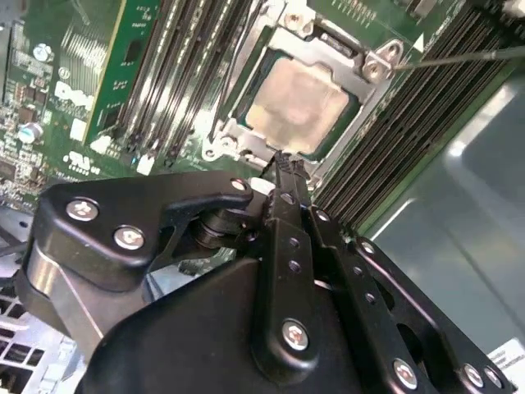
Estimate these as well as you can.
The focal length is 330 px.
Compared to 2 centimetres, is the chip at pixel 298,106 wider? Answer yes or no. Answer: Yes.
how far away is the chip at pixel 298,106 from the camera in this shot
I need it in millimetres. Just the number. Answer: 165
